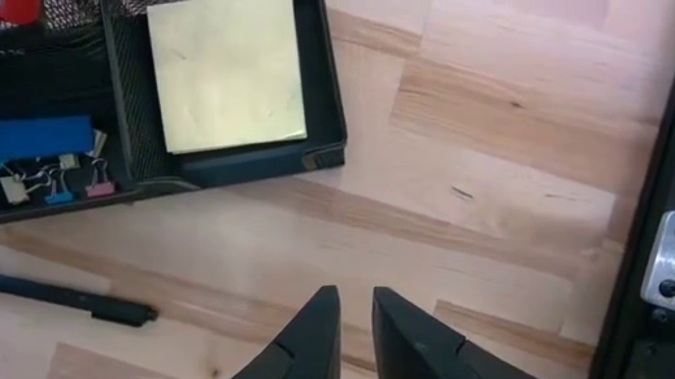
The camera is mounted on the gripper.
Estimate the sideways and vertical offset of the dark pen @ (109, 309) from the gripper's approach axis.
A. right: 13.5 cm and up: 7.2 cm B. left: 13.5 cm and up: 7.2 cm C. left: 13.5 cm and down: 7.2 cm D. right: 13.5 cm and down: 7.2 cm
C

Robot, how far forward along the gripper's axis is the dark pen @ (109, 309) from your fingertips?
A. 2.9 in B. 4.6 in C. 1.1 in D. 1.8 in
B

